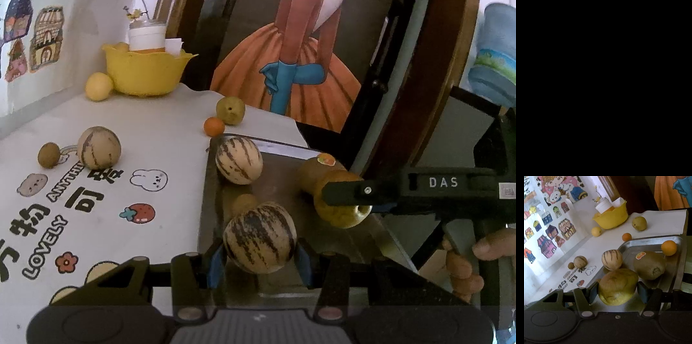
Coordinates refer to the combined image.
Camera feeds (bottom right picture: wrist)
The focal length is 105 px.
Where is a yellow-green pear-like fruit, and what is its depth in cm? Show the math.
Pixel: (618, 286)
Opposite edges: (598, 285), (636, 288)
Size in the image = sqrt((636 - 598)^2 + (288 - 285)^2) = 38 px
Actual size ≈ 4.7 cm
Depth = focal length * actual size / size in the image = 105 * 4.7 / 38 = 13.0 cm
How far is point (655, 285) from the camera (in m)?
0.174
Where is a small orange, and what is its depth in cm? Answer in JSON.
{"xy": [669, 247], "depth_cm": 19.4}
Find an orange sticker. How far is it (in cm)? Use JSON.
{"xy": [640, 255], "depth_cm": 17.8}
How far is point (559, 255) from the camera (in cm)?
46.4
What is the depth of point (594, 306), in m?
0.203
